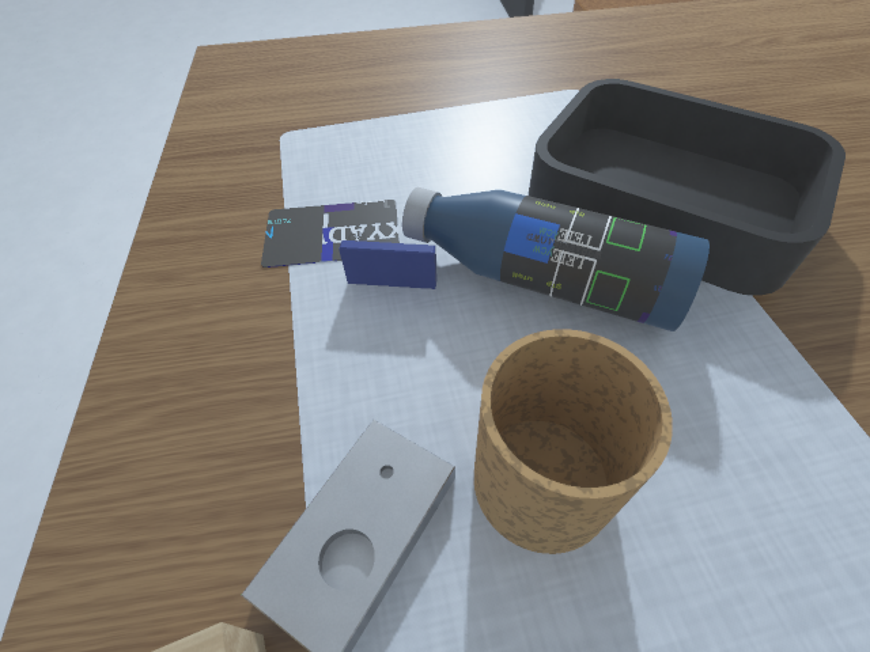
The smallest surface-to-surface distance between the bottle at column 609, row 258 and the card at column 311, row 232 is 0.5 inches.
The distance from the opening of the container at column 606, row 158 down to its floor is 1.3 inches.
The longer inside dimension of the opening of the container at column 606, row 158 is 5.9 inches.
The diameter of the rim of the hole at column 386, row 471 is 0.2 inches.
